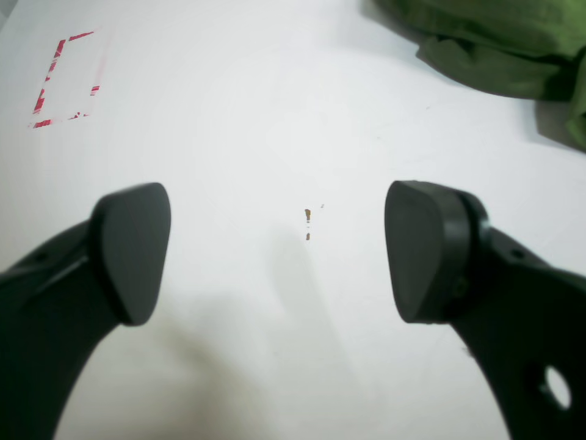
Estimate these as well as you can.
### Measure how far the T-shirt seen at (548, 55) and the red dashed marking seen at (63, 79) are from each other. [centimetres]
51.9

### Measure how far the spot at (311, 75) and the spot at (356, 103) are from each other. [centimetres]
5.7

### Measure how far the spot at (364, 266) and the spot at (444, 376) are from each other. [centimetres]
7.3

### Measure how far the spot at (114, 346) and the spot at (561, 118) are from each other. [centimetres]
34.2

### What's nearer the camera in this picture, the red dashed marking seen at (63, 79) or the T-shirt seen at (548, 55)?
T-shirt

